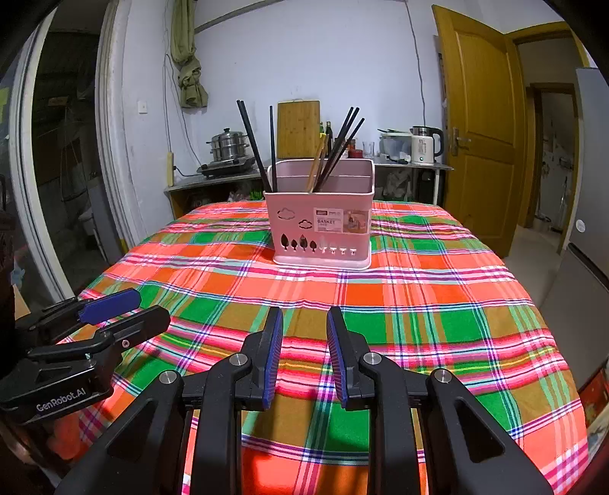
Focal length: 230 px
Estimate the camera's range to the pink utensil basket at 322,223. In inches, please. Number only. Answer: 11.9
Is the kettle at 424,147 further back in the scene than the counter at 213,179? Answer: no
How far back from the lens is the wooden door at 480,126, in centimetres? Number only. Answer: 103.4
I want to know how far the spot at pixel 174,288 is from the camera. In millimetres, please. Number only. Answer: 300
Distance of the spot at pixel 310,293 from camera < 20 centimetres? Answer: no
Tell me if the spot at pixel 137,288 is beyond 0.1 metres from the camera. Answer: yes
